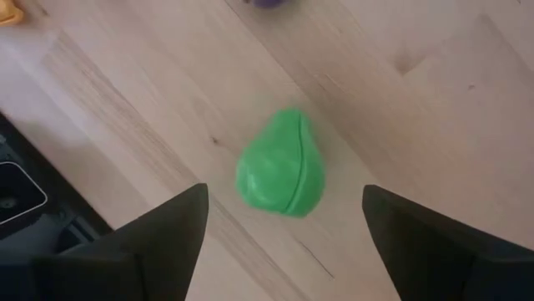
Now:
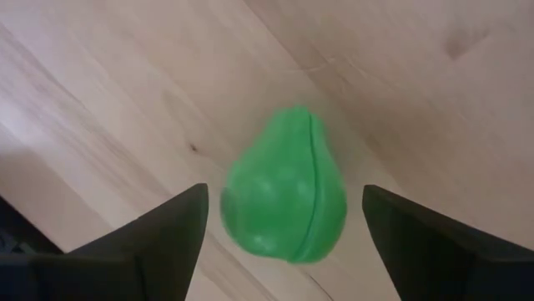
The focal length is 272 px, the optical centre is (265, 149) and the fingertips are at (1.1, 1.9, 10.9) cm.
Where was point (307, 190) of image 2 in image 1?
[295, 165]
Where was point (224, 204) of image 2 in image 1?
[236, 174]
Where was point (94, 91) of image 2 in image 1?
[143, 97]
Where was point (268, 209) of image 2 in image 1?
[268, 179]
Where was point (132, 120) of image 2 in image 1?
[170, 120]
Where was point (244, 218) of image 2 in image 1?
[252, 184]
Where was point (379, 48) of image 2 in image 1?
[349, 66]
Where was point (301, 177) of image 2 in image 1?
[291, 157]
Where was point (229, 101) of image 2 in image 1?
[242, 105]
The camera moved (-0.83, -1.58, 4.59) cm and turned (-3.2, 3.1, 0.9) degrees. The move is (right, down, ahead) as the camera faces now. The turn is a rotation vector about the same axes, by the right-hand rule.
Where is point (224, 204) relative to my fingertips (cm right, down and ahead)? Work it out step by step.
Same point in image 1: (236, 174)
Lens distortion: small
With the camera's turn undone = (236, 174) rotated by (3.2, -3.1, -0.9) degrees = (221, 159)
Parallax in y = 159 - 204 = -45 px
Pixels from centre = 159 - 149 = 10 px
Depth = (focal length * move down - pixels from centre * move ahead) / parallax = (272 * (-1.58) - 10 * 4.59) / (-45) = (-429.76 - 45.9) / (-45) = -475.66 / (-45) = 10.6 cm
Right of the camera = (x - centre x) * depth / focal length = (224 - 265) * 10.6 / 272 = -1.6 cm
Down from the camera = (y - centre y) * depth / focal length = (204 - 149) * 10.6 / 272 = 2.1 cm
Offset = (right, down, depth) - fingertips = (-1.6, 2.1, 10.6) - (1.1, 1.9, 10.9) = (-2.7, 0.2, -0.3) cm
If I closed now, would that point be between the fingertips? maybe
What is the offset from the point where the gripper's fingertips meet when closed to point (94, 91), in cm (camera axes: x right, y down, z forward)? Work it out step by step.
Same point in image 1: (143, 97)
Lens distortion: small
With the camera's turn undone = (143, 97) rotated by (3.2, -3.1, -0.9) degrees = (122, 82)
Parallax in x = 122 - 94 = 28 px
Pixels from centre = 122 - 265 = -143 px
Depth = (focal length * move right - pixels from centre * move ahead) / parallax = (272 * (-0.83) - (-143) * 4.59) / 28 = (-225.76 - (-656.37)) / 28 = 430.61 / 28 = 15.4 cm
Right of the camera = (x - centre x) * depth / focal length = (94 - 265) * 15.4 / 272 = -9.7 cm
Down from the camera = (y - centre y) * depth / focal length = (91 - 149) * 15.4 / 272 = -3.3 cm
Offset = (right, down, depth) - fingertips = (-9.7, -3.3, 15.4) - (1.1, 1.9, 10.9) = (-10.8, -5.2, 4.5) cm
If I closed now, would that point be between the fingertips? no
